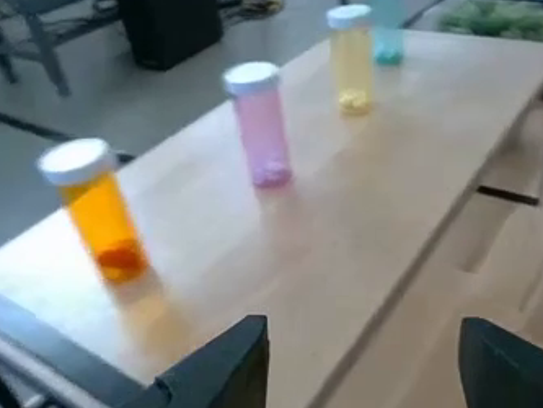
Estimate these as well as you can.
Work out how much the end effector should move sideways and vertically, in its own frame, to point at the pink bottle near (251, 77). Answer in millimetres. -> left 46 and up 47
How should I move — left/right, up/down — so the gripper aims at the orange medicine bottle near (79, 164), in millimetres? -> left 106 and up 18
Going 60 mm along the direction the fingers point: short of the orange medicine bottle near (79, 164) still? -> Yes.
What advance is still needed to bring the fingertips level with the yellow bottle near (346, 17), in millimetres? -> 250
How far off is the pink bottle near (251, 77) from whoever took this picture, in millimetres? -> 253
